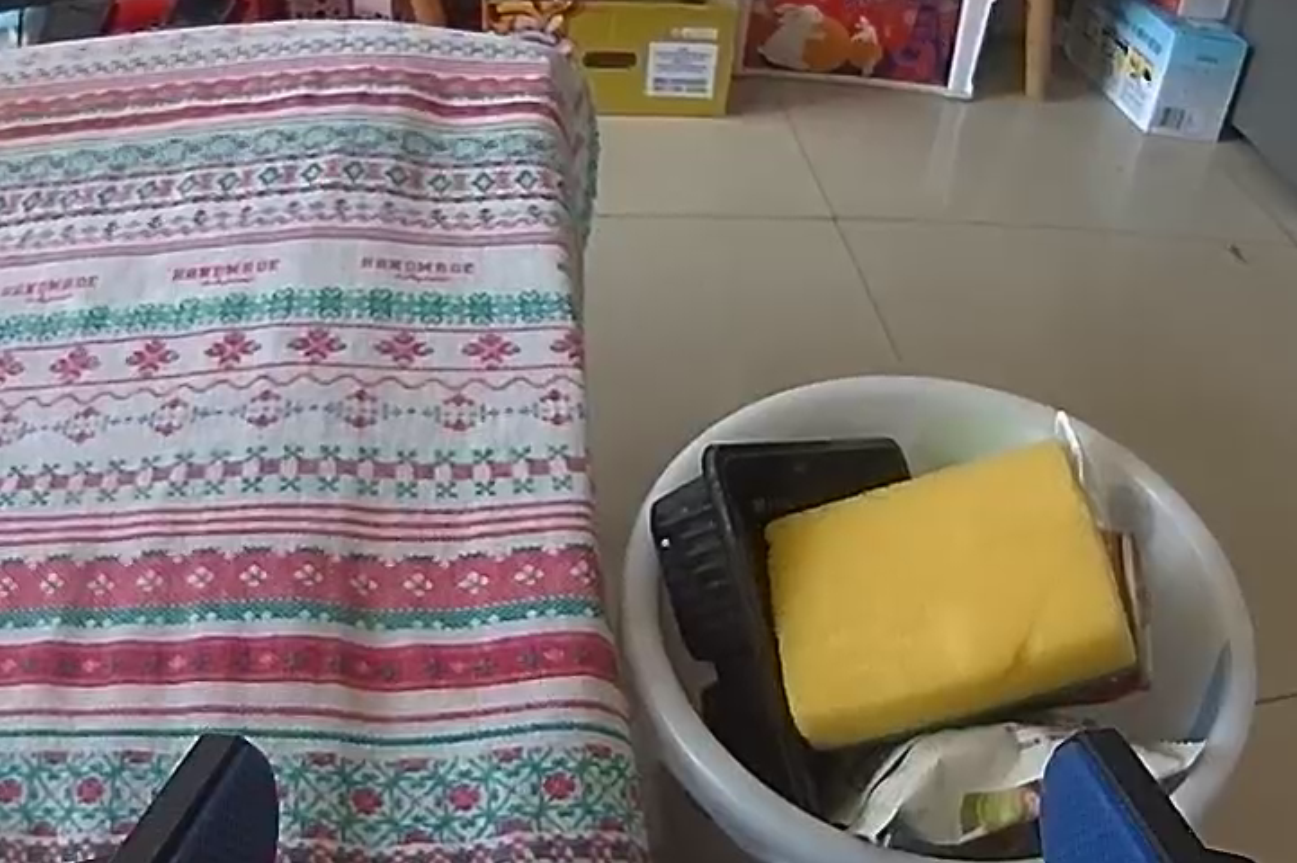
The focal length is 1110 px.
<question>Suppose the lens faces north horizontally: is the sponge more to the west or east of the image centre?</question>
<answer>east</answer>
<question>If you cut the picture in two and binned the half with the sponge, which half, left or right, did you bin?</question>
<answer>right</answer>
